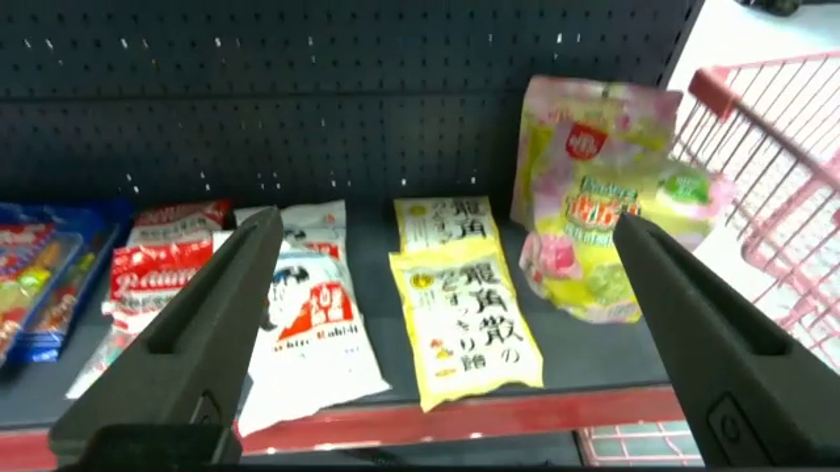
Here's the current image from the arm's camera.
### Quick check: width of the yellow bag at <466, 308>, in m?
about 0.103 m

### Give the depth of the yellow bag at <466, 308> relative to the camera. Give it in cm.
about 39.5 cm

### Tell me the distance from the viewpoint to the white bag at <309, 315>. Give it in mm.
about 361 mm

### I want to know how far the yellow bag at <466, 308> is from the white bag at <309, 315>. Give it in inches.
about 5.5 in

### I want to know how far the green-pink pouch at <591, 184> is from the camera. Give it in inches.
about 14.0 in

